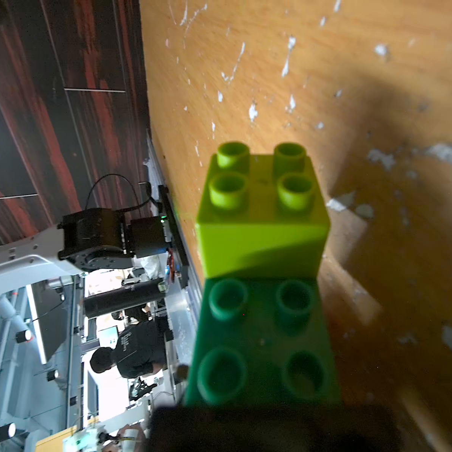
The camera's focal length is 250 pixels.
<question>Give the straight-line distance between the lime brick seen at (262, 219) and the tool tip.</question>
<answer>2.3 in from the fingertips.</answer>
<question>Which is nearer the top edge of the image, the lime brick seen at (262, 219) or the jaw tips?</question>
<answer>The lime brick seen at (262, 219) is closer to the top edge than the jaw tips.</answer>
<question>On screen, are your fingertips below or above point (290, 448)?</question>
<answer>In the frame, the fingertips are above point (290, 448).</answer>
